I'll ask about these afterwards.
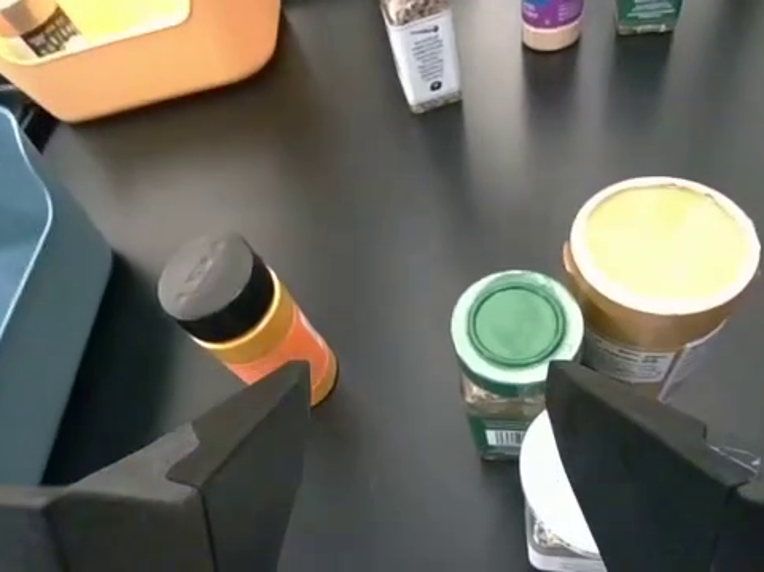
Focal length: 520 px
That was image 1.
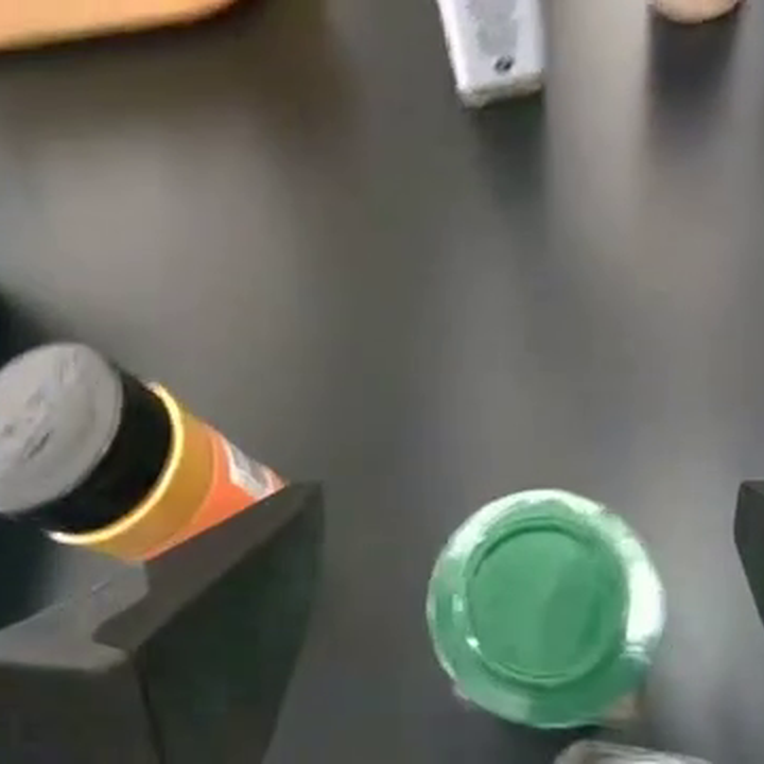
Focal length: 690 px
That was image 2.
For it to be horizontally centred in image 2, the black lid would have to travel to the right.
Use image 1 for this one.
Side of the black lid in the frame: left.
